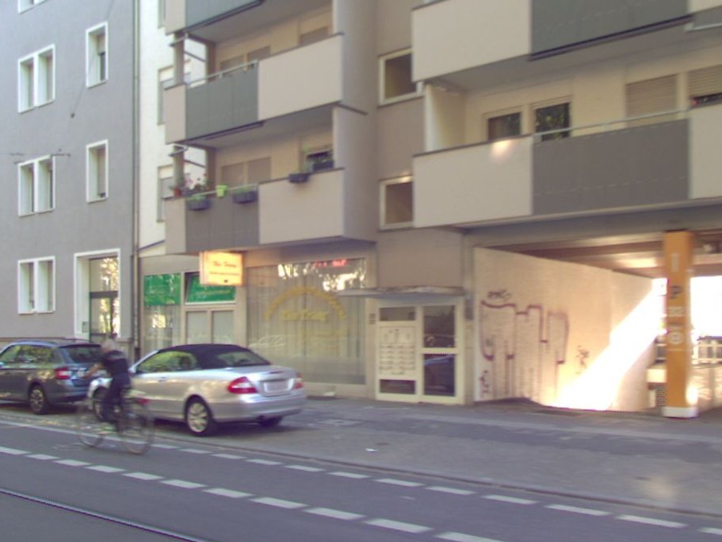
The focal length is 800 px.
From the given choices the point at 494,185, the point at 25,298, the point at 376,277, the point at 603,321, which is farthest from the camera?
the point at 25,298

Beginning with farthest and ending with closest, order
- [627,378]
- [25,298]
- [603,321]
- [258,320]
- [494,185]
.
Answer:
[25,298], [627,378], [603,321], [258,320], [494,185]

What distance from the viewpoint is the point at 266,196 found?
59.5ft

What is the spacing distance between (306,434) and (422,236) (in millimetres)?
6470

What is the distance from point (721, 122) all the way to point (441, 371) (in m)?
9.43

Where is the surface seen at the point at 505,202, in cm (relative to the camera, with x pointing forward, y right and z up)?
(1451, 255, 117)

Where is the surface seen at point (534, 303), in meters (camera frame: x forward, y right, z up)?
(18.69, 3.97, -0.74)

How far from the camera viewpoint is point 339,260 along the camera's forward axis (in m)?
18.9

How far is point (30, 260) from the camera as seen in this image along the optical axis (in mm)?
26751

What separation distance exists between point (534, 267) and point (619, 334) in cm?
632

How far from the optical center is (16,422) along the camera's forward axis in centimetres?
1404

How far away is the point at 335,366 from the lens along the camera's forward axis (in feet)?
61.6

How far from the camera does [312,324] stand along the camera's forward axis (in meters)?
19.2

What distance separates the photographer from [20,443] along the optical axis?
35.7 ft

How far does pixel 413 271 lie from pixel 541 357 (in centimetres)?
386

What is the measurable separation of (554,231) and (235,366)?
266 inches

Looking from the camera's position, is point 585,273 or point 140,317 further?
point 140,317

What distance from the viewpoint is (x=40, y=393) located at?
15.4 m

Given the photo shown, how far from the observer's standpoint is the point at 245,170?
2091 centimetres

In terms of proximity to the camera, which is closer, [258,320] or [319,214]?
[319,214]

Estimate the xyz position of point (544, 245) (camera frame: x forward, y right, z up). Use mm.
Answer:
(17388, 3882, 497)

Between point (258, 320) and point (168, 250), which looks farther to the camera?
point (168, 250)

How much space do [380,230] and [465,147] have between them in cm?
363
